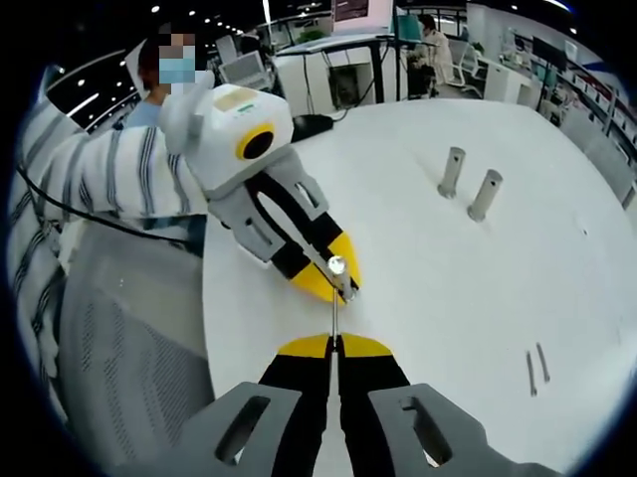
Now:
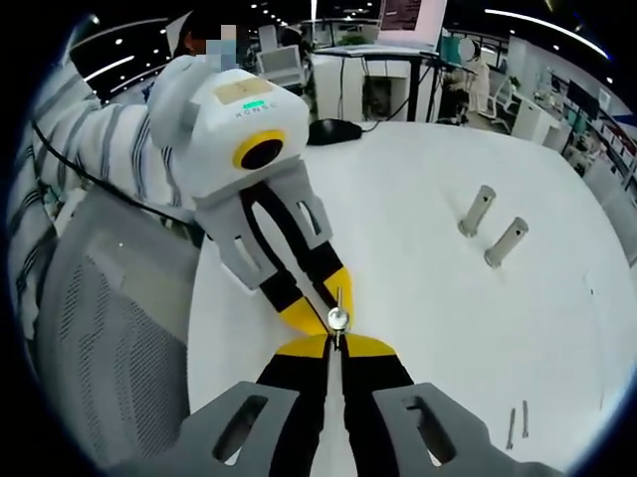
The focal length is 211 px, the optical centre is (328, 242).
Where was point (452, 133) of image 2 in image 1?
[420, 107]
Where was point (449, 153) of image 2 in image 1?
[419, 126]
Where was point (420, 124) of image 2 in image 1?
[389, 104]
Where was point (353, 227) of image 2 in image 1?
[339, 207]
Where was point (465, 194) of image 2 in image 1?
[438, 159]
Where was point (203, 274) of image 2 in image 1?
[209, 278]
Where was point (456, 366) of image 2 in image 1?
[460, 315]
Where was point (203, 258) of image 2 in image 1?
[208, 260]
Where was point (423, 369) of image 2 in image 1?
[429, 322]
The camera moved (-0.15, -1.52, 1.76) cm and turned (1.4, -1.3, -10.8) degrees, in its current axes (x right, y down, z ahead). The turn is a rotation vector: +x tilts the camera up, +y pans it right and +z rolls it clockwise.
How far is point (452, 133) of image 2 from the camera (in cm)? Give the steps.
Same point in image 1: (420, 107)
Lens distortion: too large to triangulate
Estimated depth ≈ 37.2 cm
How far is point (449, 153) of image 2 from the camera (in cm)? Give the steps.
Same point in image 1: (419, 126)
Lens distortion: too large to triangulate
Estimated depth ≈ 31.9 cm
